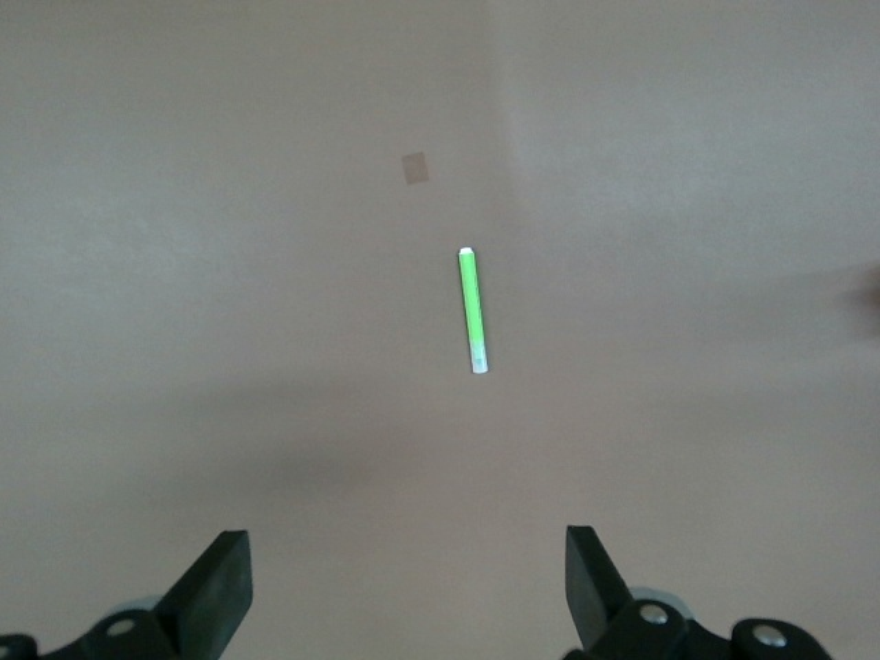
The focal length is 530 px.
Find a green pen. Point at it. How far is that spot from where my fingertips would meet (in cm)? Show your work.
Where the fingertips would meet: pixel (410, 537), depth ~ 16.4 cm
Green pen: pixel (465, 255), depth ~ 55.7 cm
Ahead = object depth - fingertip depth = 55.7 - 16.4 = 39.3 cm
Right of the fingertips ~ 3.2 cm
Down from the fingertips ~ -14.7 cm
Distance = sqrt(ahead**2 + right**2 + down**2) = sqrt(39.3**2 + 3.2**2 + (-14.7)**2) = 42.1 cm
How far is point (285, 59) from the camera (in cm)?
54.1
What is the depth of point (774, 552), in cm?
59.1
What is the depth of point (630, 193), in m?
0.549
